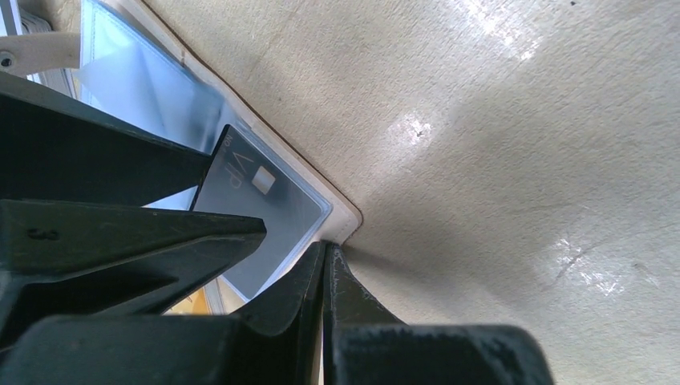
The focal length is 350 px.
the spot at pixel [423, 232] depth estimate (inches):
5
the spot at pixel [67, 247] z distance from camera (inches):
3
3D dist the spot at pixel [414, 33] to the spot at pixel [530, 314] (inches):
4
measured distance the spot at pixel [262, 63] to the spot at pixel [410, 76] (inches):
2
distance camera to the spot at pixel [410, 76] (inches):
4
